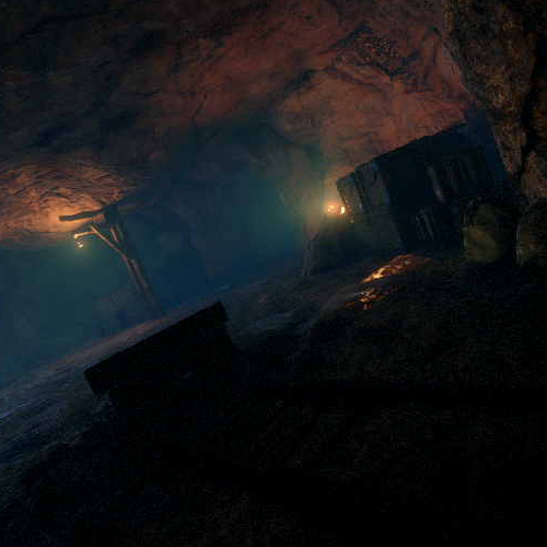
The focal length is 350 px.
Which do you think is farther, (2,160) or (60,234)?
(60,234)

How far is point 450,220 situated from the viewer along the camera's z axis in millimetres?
5296

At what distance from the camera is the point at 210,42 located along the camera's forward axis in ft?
20.7

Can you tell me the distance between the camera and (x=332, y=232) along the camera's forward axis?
27.2 feet

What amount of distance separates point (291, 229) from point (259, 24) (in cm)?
1582

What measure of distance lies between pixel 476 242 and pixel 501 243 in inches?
9.0

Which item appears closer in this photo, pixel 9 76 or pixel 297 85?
pixel 9 76

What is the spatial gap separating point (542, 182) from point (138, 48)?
20.9ft

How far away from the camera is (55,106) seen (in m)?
6.75

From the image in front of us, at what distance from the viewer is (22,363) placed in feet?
58.8

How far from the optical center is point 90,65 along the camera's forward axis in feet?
19.4

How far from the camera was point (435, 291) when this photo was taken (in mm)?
3234

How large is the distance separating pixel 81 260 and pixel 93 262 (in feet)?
1.99

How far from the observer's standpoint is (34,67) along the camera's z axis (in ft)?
17.4

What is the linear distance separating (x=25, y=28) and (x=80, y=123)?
3.21 metres

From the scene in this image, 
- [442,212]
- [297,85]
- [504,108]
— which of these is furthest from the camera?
[297,85]

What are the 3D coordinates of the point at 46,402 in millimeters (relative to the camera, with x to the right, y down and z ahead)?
(-4111, 2340, 6829)

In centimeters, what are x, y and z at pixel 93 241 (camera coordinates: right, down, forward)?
(-949, -175, 1952)

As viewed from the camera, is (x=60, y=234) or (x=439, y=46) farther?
(x=60, y=234)

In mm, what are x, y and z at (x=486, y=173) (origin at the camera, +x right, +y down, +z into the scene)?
(2955, -1389, 4586)

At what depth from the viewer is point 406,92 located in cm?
825

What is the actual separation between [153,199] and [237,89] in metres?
8.02

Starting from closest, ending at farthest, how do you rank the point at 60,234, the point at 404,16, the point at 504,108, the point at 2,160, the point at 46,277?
the point at 504,108, the point at 404,16, the point at 2,160, the point at 60,234, the point at 46,277
